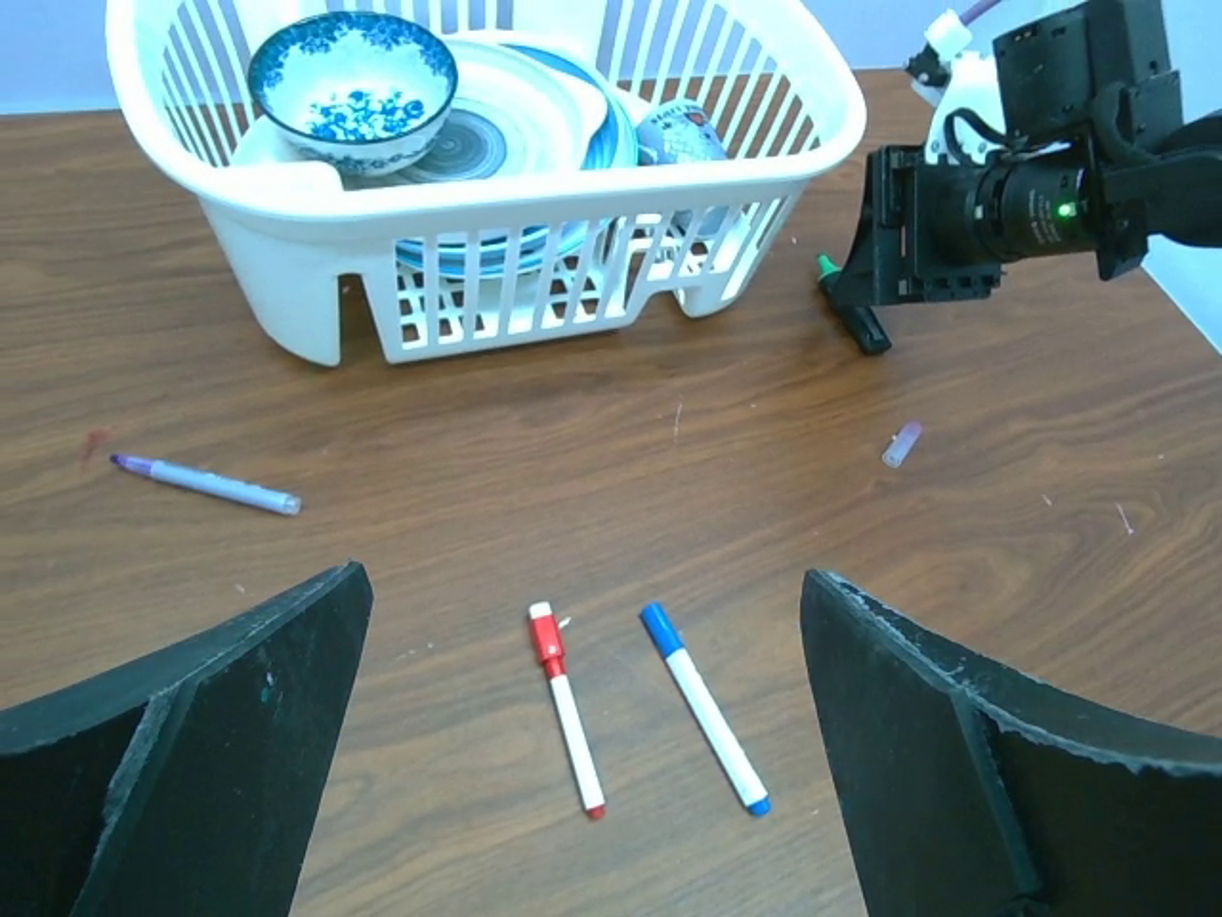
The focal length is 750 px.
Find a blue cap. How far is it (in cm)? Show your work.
Position in the image: (669, 640)
Opposite edges: (649, 607), (673, 650)
Apparent span = sqrt((673 - 649)^2 + (650 - 607)^2) = 49 px
True span ≈ 2.7 cm
Distance = focal length * true span / apparent span = 750 * 2.7 / 49 = 41.3 cm
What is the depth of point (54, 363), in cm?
43.7
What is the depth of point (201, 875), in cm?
9.0
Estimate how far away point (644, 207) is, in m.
0.396
